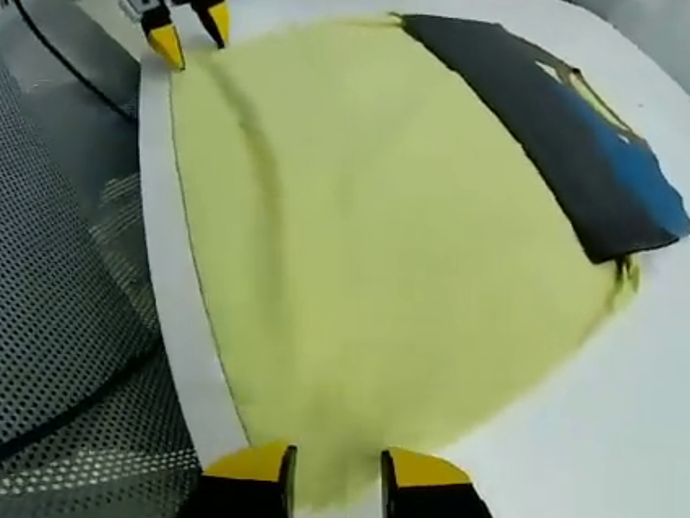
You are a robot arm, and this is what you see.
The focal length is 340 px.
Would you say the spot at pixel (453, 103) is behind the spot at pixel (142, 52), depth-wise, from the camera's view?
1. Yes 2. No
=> 2.
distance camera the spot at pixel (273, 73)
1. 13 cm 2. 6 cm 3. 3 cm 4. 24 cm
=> 4.
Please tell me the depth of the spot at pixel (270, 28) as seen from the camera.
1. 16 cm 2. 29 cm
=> 2.
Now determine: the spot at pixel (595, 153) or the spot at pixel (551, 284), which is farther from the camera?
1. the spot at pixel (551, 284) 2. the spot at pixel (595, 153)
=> 2.
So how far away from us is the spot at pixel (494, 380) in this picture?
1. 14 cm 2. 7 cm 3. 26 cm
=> 1.
